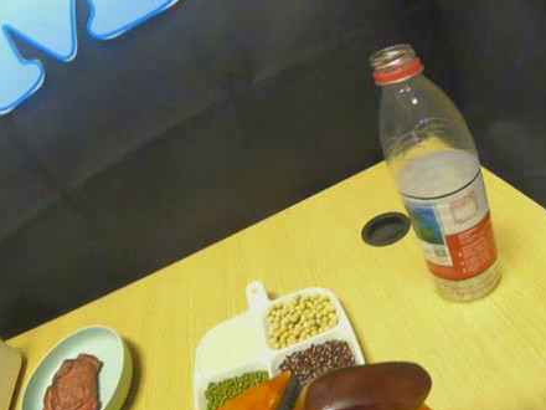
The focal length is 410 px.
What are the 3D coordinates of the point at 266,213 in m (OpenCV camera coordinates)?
(-0.010, 0.014, 0.597)

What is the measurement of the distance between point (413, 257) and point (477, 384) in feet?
0.535

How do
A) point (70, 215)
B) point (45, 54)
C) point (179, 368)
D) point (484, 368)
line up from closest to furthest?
point (484, 368) → point (179, 368) → point (45, 54) → point (70, 215)

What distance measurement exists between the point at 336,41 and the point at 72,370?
60.5 cm

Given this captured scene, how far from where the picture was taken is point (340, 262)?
40.8 cm

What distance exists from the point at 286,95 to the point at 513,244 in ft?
1.180

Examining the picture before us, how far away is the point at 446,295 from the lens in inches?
11.62

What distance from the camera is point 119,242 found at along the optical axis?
1.941 feet

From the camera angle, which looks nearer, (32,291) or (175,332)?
(175,332)

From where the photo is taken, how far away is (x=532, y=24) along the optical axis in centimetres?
41.9

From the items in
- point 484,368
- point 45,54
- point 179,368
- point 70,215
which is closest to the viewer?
point 484,368

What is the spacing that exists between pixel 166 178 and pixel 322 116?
0.241 metres

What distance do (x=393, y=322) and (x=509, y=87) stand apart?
44.3cm

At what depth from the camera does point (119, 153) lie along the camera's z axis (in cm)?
53.3

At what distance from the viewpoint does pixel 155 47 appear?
477 mm

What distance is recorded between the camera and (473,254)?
26.0cm

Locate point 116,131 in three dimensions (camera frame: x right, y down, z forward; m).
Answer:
(-0.222, -0.116, 0.519)

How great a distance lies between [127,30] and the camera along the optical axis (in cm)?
46.2

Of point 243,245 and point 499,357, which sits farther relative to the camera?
point 243,245

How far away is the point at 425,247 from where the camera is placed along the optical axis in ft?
0.914

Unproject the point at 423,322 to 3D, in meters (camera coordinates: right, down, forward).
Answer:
(0.121, 0.109, 0.293)

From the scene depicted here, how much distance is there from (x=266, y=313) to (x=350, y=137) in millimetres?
316

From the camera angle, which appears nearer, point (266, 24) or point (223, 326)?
point (223, 326)
